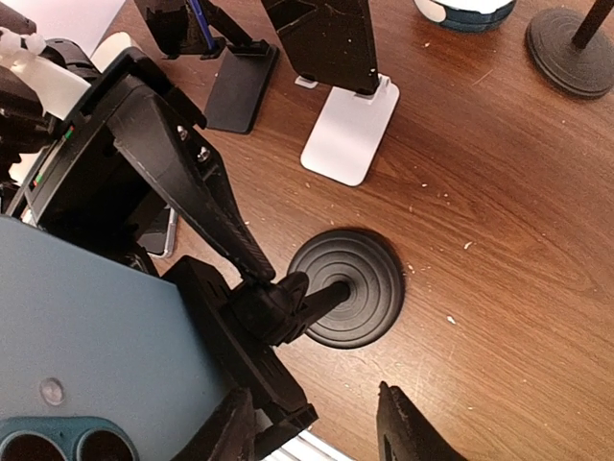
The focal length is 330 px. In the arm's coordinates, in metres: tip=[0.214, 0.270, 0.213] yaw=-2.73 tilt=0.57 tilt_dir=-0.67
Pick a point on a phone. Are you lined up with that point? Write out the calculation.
Phone: pixel (156, 240)
Where the gripper would land: (380, 307)
Gap right in the picture ≈ -0.261 m
Gap up in the picture ≈ 0.067 m
Picture right, in the arm's axes = (cos(yaw), sin(yaw)) = (cos(-2.73), sin(-2.73)) = (-0.916, -0.400)
Picture up, in the arm's axes = (-sin(yaw), cos(yaw)) = (0.400, -0.916)
Move = gap right · picture right + gap up · picture up = -0.261 · (-0.916, -0.400) + 0.067 · (0.400, -0.916) = (0.266, 0.043) m
New position = tip + move = (0.214, 0.270) + (0.266, 0.043) = (0.480, 0.313) m
Distance to move = √(0.266² + 0.043²) = 0.269 m
Lined up (within 0.02 m)? 0.269 ≥ 0.02, so no
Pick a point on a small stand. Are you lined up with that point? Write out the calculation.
Small stand: pixel (348, 132)
Where the gripper would land: (380, 307)
Gap right in the picture ≈ -0.024 m
Gap up in the picture ≈ 0.164 m
Picture right, in the arm's axes = (cos(yaw), sin(yaw)) = (cos(-2.73), sin(-2.73)) = (-0.916, -0.400)
Picture up, in the arm's axes = (-sin(yaw), cos(yaw)) = (0.400, -0.916)
Move = gap right · picture right + gap up · picture up = -0.024 · (-0.916, -0.400) + 0.164 · (0.400, -0.916) = (0.088, -0.141) m
New position = tip + move = (0.214, 0.270) + (0.088, -0.141) = (0.302, 0.129) m
Distance to move = √(0.088² + (-0.141)²) = 0.166 m
Lined up (within 0.02 m)? 0.166 ≥ 0.02, so no
